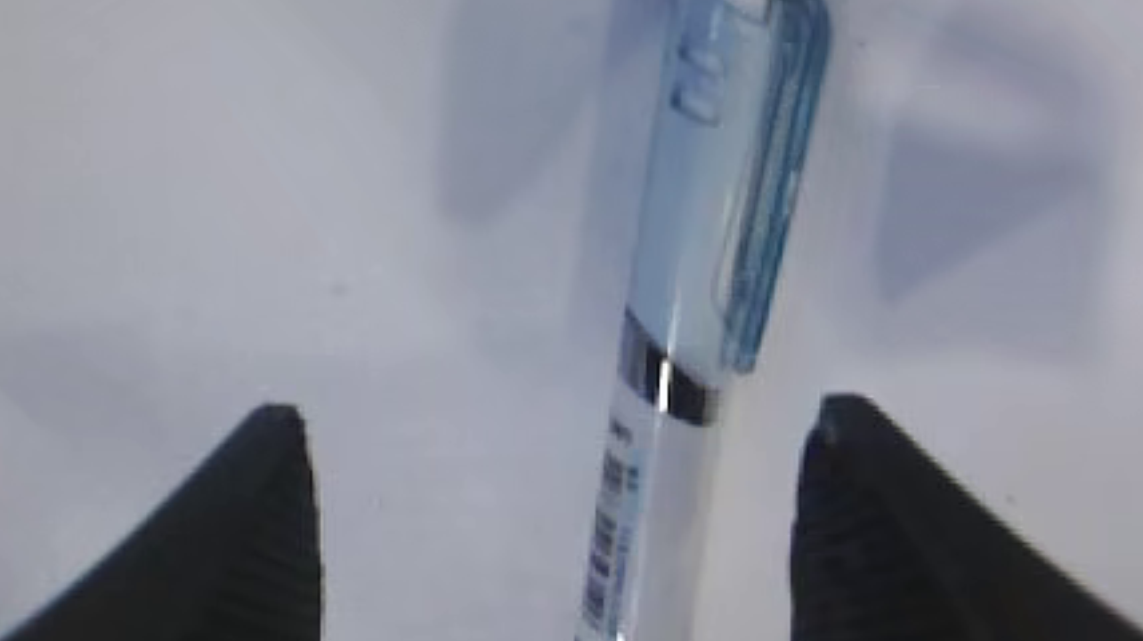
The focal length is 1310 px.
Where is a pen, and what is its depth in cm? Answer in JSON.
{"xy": [751, 28], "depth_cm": 13.0}
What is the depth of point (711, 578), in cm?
15.4
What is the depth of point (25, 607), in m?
0.17
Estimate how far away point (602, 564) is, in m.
0.15
